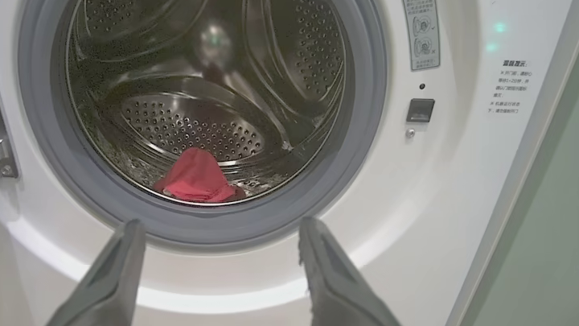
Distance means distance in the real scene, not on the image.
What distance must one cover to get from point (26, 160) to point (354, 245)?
36.1 cm

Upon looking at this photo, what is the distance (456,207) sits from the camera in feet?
1.411

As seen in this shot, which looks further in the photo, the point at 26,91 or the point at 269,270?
the point at 269,270

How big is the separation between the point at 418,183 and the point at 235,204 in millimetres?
201

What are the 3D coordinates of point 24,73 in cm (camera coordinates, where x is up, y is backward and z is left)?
(8.0, -32.6, 23.5)

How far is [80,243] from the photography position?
0.421 metres

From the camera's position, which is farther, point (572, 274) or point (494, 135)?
point (572, 274)

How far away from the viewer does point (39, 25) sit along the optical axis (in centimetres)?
31.1

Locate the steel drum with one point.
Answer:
(203,65)

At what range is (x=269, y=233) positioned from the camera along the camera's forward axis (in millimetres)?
443

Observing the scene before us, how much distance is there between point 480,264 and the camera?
19.45 inches

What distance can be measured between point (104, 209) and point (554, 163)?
1.517ft

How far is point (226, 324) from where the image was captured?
48.1 centimetres

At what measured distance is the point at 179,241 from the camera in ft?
1.432

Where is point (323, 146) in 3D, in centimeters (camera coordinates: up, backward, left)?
(1.7, -43.3, -3.4)

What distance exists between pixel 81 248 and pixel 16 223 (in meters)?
0.074

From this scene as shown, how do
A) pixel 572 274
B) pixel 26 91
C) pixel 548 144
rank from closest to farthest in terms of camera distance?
1. pixel 26 91
2. pixel 548 144
3. pixel 572 274

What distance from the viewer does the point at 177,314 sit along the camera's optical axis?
46.3 centimetres
